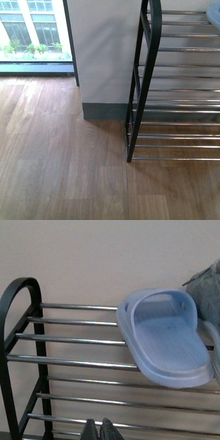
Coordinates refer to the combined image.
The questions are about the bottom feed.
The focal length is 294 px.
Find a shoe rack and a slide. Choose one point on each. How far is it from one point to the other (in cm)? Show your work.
Shoe rack: at (16, 359), depth ≈ 38.2 cm
Slide: at (163, 335), depth ≈ 38.4 cm
Gap in the image plane ≈ 19.5 cm
Depth gap = 38.4 - 38.2 = 0.2 cm
Distance = √(gap in the image plane² + depth gap²) = √(19.5² + 0.2²) = 19.5 cm
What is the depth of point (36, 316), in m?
0.508
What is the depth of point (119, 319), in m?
0.421
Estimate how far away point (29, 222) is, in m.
0.485
